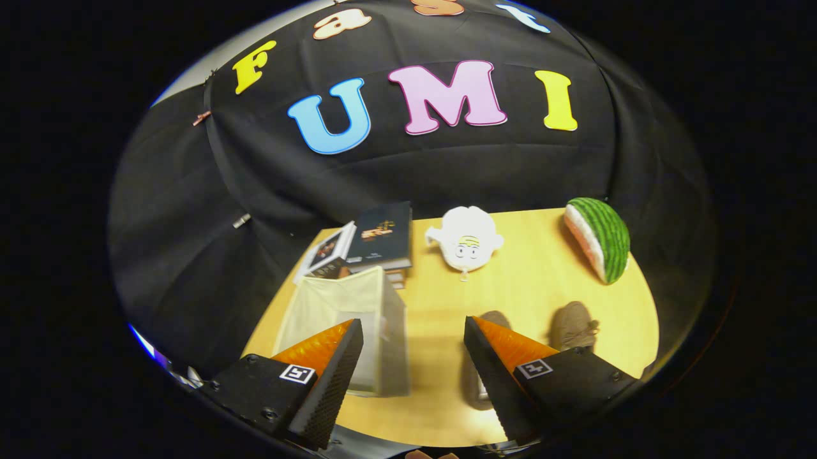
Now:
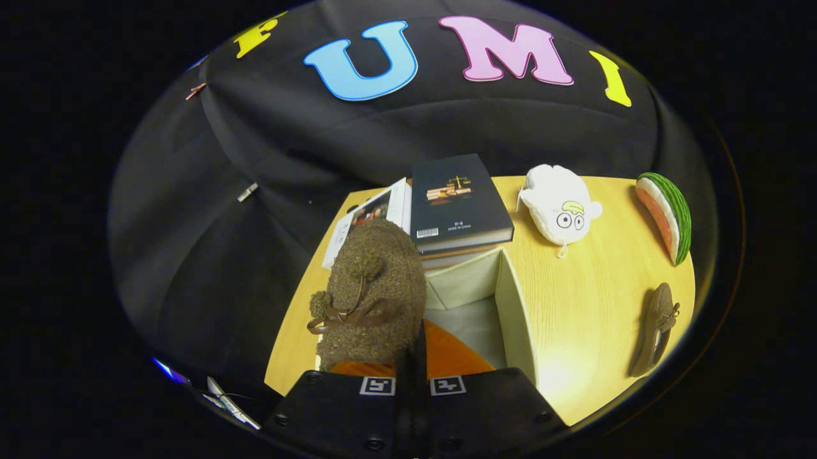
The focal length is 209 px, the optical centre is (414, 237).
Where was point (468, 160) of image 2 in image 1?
[401, 206]
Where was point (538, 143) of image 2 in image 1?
[473, 185]
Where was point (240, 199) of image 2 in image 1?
[235, 225]
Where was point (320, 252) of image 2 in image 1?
[293, 273]
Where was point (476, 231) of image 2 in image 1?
[384, 259]
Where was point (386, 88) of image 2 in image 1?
[347, 145]
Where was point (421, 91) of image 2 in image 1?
[373, 147]
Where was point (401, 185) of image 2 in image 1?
[349, 226]
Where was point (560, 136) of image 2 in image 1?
[494, 176]
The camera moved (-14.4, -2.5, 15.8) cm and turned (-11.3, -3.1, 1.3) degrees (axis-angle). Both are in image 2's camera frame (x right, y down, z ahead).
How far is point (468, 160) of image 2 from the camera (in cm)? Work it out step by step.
In image 1: (401, 206)
Lens distortion: too large to triangulate
Estimated depth ≈ 47.4 cm
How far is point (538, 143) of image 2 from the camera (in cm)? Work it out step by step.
In image 1: (473, 185)
Lens distortion: too large to triangulate
Estimated depth ≈ 52.6 cm
